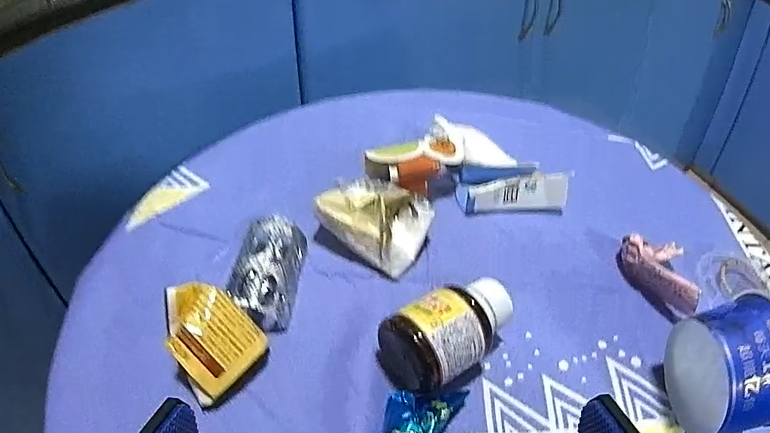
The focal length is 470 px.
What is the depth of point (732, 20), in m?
0.892
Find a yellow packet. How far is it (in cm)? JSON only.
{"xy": [214, 339], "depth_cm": 22.6}
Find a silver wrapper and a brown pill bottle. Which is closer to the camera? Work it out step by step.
Silver wrapper: pixel (268, 271), depth: about 26.6 cm
Brown pill bottle: pixel (440, 330), depth: about 21.7 cm
Comparison: 21.7 < 26.6
Closer to the camera: brown pill bottle
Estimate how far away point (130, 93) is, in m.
0.383
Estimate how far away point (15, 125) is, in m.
0.326
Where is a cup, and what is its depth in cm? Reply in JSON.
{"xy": [734, 370], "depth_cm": 17.4}
